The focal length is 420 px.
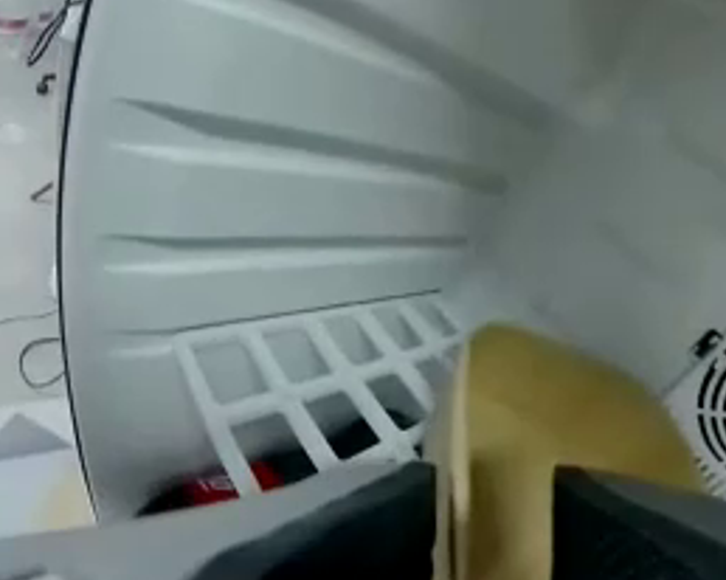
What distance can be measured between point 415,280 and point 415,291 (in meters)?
0.010

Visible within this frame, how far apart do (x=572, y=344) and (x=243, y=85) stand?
0.197 meters

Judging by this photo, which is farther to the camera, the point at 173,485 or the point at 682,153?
the point at 173,485

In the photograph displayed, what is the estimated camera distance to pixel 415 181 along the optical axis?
0.172m

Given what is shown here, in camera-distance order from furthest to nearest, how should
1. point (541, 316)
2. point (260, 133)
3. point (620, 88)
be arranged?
point (541, 316) → point (620, 88) → point (260, 133)

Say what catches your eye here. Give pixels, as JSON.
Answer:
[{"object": "white wire shelf", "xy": [327, 381]}]

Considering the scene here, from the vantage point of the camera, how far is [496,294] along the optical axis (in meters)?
0.244

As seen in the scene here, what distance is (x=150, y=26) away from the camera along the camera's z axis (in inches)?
3.47

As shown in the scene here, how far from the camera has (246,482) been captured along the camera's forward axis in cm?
13.4

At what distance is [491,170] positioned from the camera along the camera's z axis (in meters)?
0.192

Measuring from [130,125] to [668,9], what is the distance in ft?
0.730

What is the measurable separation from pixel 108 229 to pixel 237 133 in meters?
0.047

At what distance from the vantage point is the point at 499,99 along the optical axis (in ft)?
0.522

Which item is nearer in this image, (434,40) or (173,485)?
(434,40)

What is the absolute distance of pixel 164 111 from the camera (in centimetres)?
10.5

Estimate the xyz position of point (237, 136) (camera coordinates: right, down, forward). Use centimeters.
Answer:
(-3.7, -4.3, 12.1)

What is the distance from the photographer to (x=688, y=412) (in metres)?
0.163

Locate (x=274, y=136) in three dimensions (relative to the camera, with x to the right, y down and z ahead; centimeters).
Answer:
(-2.8, -4.5, 12.7)
